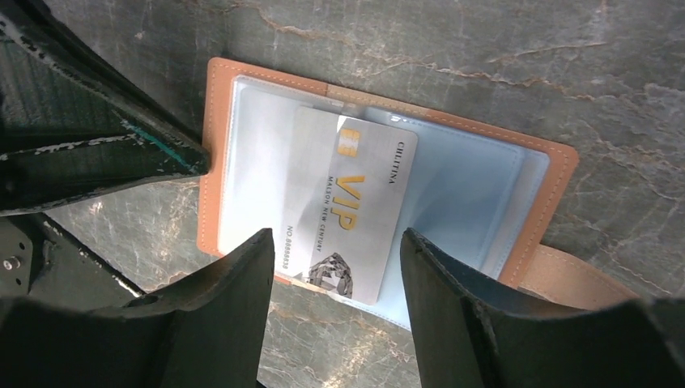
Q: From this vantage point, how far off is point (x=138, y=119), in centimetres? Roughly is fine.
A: About 14cm.
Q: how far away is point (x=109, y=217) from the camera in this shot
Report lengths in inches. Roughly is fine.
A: About 9in.
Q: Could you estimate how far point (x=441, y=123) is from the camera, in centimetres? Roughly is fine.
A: About 14cm.
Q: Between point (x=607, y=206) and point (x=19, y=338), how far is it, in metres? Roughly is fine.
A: About 0.17m.
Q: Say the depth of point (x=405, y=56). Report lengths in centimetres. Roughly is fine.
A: About 14cm.
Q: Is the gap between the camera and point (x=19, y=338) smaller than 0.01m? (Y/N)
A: N.
